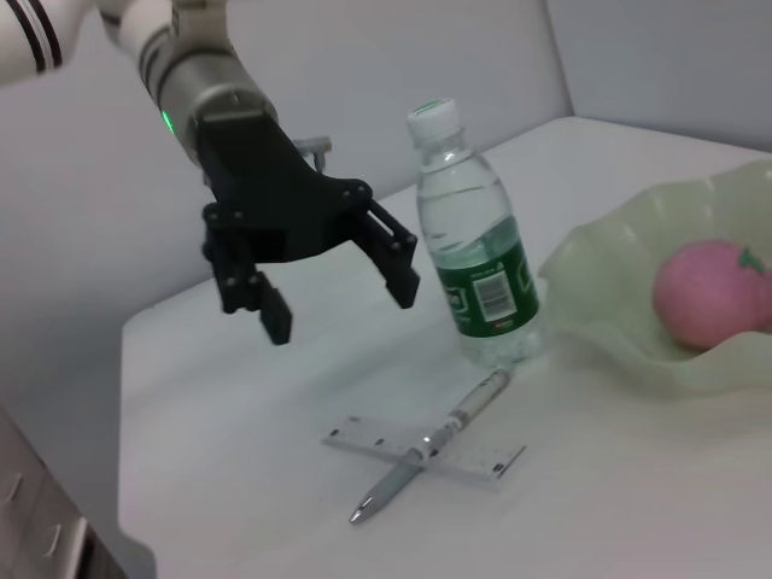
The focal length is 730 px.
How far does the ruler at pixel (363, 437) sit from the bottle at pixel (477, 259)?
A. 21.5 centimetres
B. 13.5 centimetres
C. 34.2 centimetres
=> B.
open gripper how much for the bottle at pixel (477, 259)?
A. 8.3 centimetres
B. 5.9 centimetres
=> B.
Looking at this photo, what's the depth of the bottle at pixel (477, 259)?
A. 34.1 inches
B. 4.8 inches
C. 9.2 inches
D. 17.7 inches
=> D.
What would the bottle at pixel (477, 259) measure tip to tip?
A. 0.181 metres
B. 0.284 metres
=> A.
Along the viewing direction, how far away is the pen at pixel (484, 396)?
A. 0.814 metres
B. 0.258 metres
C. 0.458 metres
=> C.
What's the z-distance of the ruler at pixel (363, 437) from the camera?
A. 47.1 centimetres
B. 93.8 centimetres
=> A.
